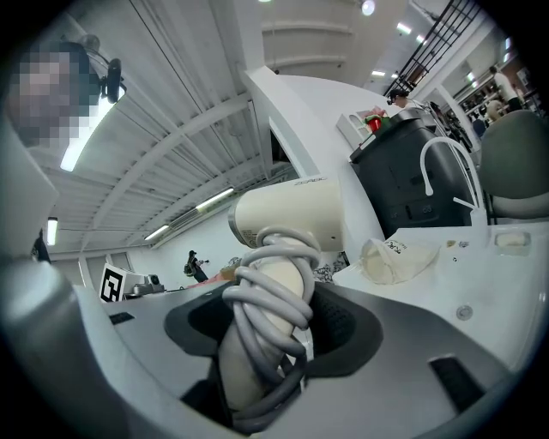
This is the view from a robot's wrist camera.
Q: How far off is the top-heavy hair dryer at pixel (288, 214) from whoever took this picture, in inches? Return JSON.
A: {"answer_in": 4.1}
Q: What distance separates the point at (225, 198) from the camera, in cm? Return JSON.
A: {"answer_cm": 412.9}
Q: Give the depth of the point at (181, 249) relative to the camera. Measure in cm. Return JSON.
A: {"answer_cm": 406.4}
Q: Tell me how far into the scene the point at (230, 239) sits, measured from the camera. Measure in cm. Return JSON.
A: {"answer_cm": 411.4}
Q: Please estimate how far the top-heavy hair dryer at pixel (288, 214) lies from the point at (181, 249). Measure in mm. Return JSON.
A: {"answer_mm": 5299}
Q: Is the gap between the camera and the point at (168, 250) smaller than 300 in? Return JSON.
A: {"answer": true}
